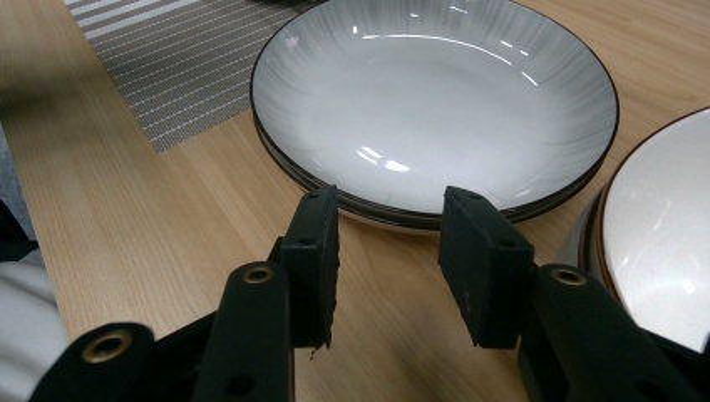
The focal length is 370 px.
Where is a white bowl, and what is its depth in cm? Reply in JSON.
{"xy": [422, 96], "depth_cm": 21.5}
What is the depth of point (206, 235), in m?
0.176
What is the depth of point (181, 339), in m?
0.064
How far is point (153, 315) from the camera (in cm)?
15.4
